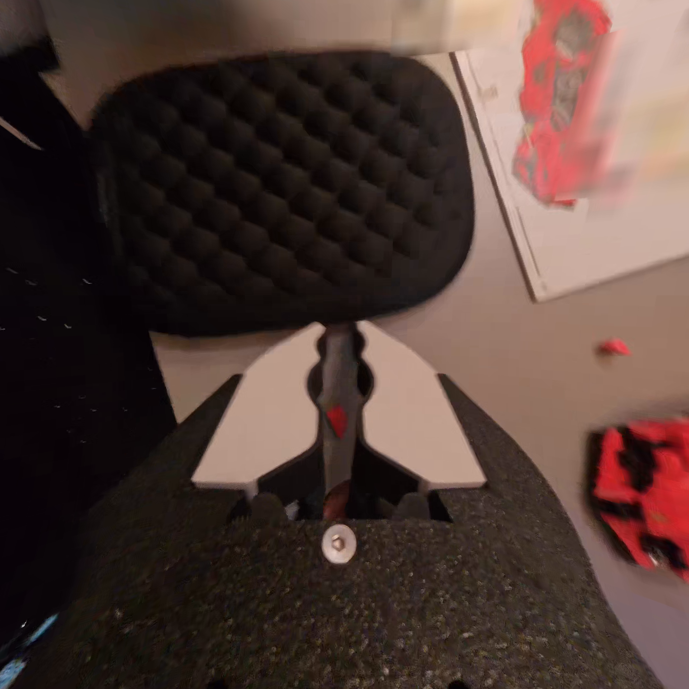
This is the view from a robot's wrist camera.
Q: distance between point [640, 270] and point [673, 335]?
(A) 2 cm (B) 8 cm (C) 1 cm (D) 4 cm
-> D
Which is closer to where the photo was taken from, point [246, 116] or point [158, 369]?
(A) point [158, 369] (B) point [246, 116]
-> B
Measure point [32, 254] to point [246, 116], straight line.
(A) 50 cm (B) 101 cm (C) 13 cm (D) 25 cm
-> C
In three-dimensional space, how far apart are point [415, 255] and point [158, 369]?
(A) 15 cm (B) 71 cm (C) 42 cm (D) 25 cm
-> A
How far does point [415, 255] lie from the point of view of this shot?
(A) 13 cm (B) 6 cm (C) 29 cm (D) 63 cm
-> A
